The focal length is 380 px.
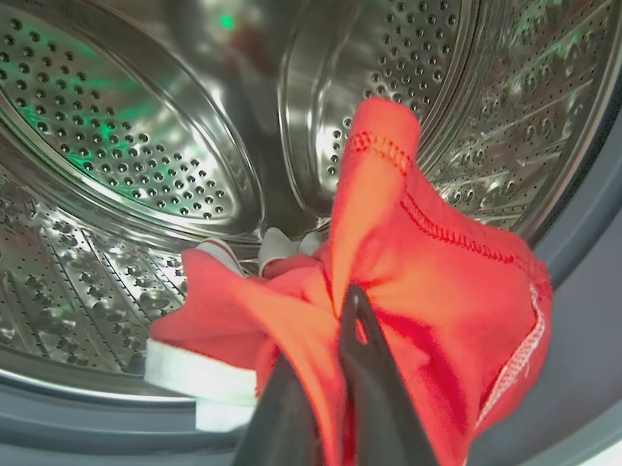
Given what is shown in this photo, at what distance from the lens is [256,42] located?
341 mm

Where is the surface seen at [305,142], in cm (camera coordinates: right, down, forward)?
(-0.5, -9.4, 39.2)

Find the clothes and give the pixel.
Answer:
(437, 285)

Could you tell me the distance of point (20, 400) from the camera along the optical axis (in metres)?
0.189

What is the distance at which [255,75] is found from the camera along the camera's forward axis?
0.358 m

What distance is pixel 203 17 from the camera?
1.079 ft

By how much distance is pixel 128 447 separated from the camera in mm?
190

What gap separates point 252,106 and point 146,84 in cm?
9.8

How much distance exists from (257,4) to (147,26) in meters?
0.098

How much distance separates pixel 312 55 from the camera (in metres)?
0.347

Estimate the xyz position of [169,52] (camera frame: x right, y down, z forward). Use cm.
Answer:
(-12.7, -16.4, 34.8)

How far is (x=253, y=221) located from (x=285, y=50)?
0.180 m

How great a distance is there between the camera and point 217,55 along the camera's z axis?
0.349 m

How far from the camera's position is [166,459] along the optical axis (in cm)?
18.9

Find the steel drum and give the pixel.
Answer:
[87,157]

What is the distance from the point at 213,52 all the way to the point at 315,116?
0.110 metres
